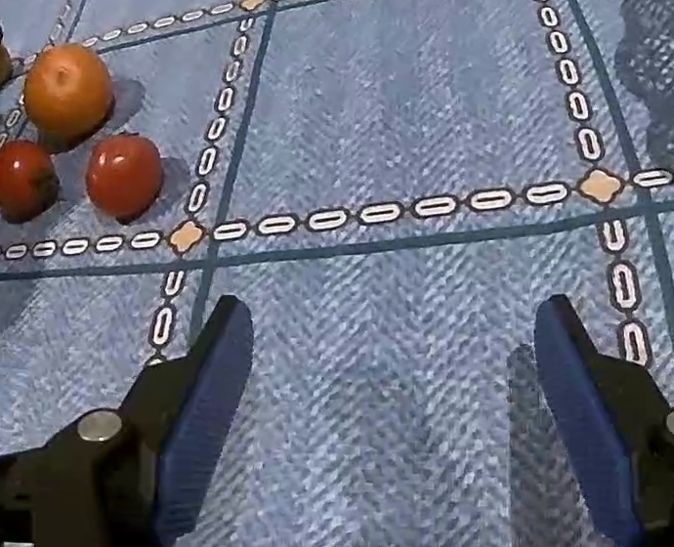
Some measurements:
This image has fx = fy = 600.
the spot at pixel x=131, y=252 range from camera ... 193 mm
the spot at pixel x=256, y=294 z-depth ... 170 mm
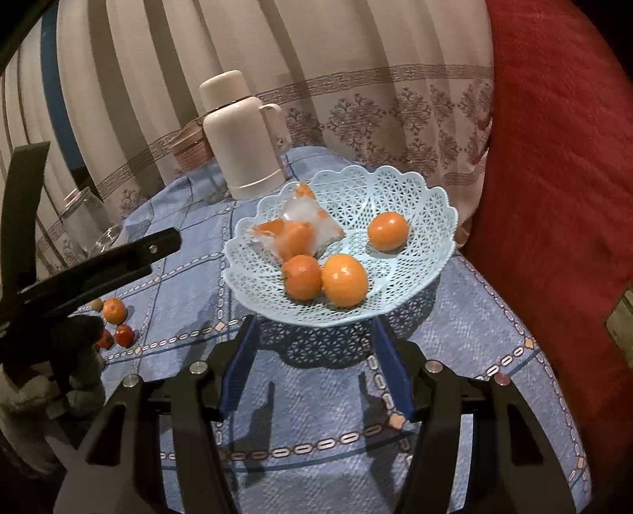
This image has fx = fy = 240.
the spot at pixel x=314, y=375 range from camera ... 168 mm
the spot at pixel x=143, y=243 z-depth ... 118 mm
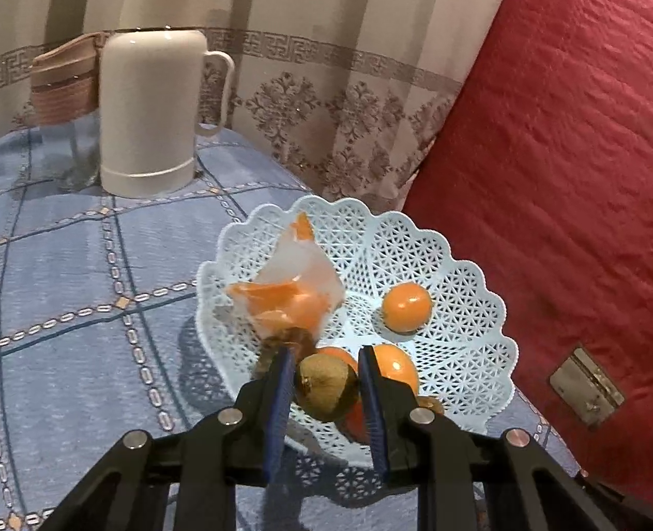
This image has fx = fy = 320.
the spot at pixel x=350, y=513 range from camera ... 137 mm
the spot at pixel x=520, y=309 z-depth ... 806 mm
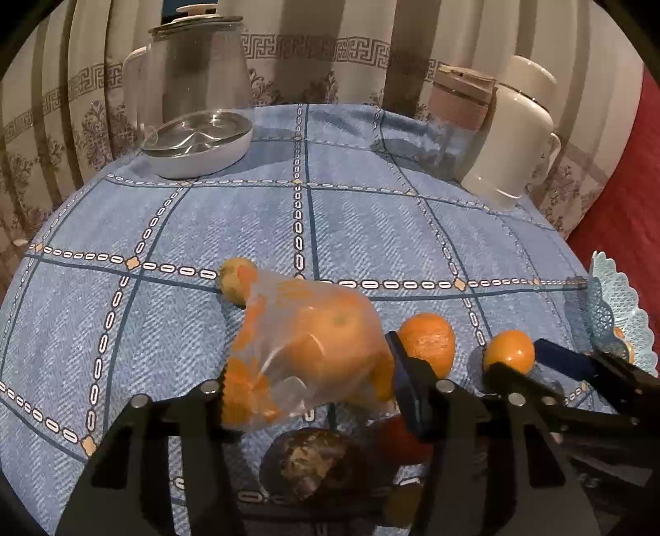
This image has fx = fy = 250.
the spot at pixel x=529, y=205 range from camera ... 365 mm
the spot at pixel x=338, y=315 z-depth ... 100 mm
